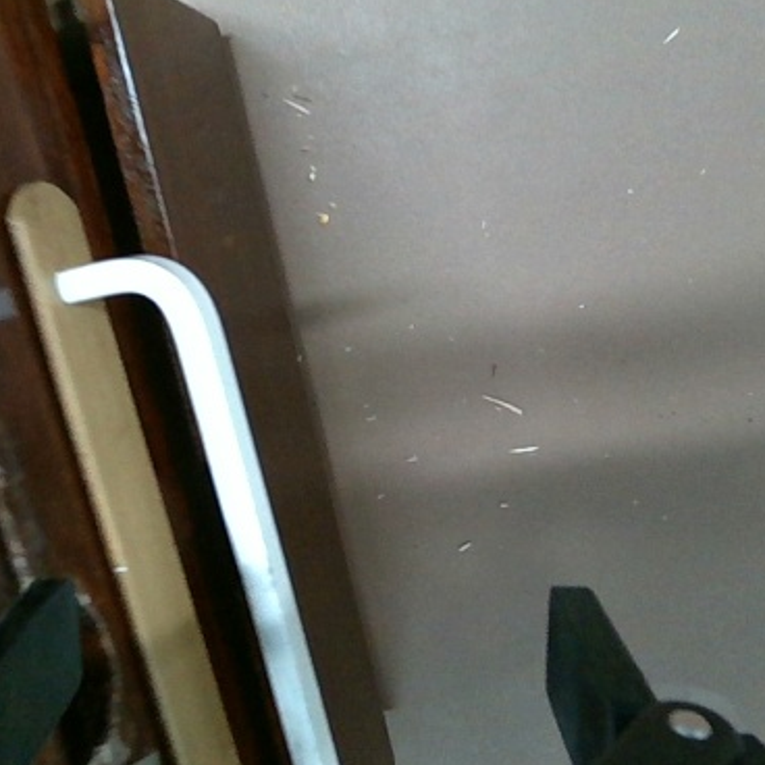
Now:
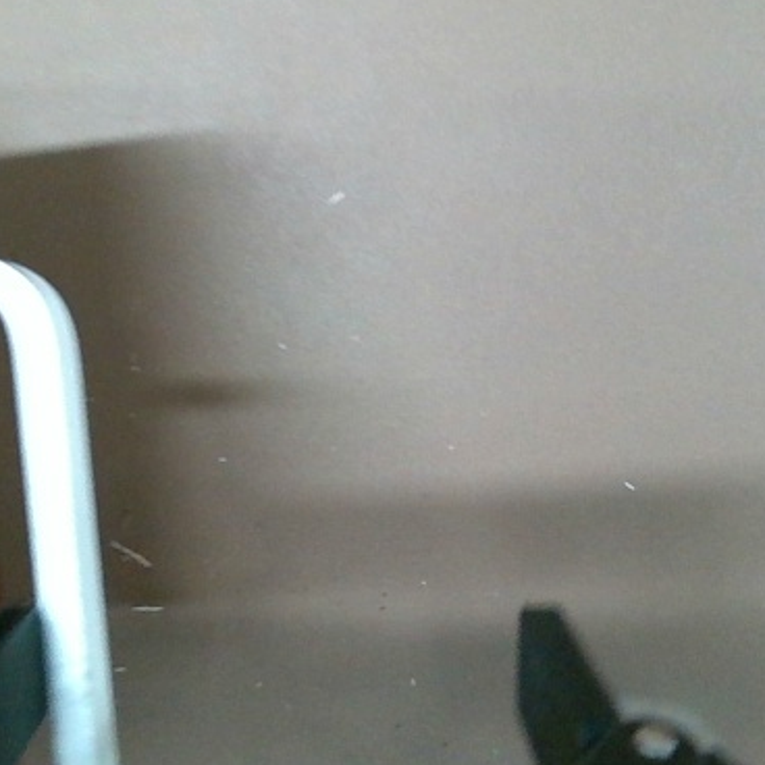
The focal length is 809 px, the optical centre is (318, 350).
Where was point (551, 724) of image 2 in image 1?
on the gripper
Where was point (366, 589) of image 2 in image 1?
[730, 400]
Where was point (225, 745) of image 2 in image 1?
[605, 555]
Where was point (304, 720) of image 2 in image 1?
[679, 524]
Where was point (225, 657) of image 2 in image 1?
[598, 480]
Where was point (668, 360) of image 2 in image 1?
out of view
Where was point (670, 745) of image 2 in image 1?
on the gripper
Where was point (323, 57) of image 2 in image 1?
out of view
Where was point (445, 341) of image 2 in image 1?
out of view
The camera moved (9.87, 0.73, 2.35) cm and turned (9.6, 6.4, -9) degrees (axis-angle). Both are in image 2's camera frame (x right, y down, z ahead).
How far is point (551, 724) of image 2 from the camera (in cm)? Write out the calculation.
Match in image 1: it moves with the camera, so can't triangulate
Depth by eye: about 13.0 cm
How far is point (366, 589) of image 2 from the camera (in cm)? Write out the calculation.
Match in image 1: (730, 400)
Lens distortion: small
With the camera's turn undone = (730, 400) rotated by (-9.6, -6.4, 9) degrees = (610, 589)
Shift in x = 610 - 366 = 244 px
Pixels from centre = 610 - 318 = 292 px
Depth = (focal length * move right - pixels from centre * move ahead) / shift = (809 * 9.87 - 292 * 2.35) / 244 = (7984.83 - 686.2) / 244 = 7298.63 / 244 = 29.9 cm
